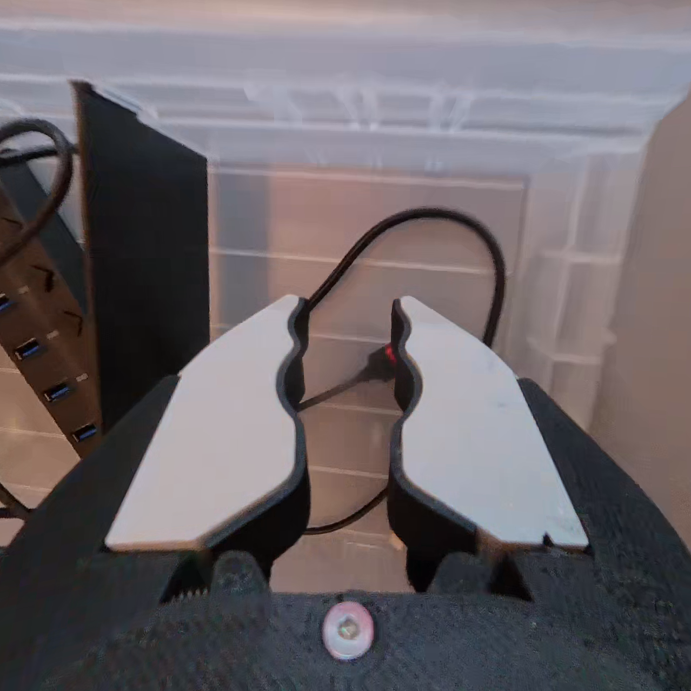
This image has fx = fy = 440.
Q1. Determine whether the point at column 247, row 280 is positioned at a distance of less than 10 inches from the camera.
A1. yes

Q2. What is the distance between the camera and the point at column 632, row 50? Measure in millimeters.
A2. 75 millimeters

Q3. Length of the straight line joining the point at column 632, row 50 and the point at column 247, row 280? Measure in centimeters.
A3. 15.7 centimeters

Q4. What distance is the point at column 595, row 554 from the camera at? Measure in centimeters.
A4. 6.2 centimeters

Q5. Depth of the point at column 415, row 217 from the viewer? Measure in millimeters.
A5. 179 millimeters

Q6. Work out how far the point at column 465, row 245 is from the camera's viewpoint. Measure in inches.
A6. 7.1 inches

